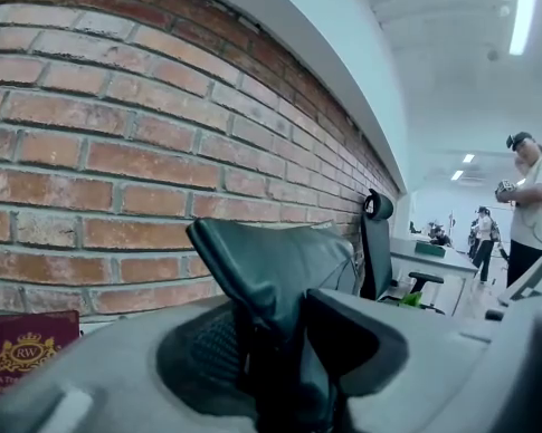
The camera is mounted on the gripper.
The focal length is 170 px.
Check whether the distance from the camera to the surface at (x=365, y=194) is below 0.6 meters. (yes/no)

No.

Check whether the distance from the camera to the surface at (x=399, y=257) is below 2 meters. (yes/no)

Yes.

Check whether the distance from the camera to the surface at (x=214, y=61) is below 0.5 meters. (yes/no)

Yes.

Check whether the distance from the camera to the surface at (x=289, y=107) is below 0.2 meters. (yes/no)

No.

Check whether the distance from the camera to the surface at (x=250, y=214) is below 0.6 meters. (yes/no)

Yes.

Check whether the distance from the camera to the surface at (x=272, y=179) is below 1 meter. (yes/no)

Yes.

